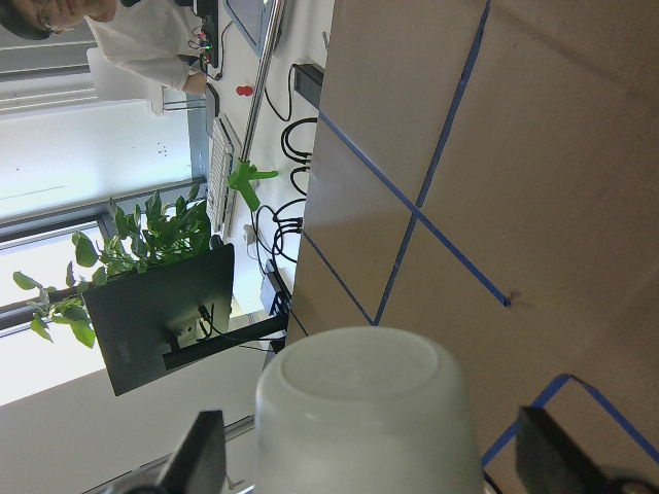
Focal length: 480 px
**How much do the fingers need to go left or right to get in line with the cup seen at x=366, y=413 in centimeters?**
0.3 cm left

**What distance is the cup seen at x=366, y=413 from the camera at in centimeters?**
12.0 cm

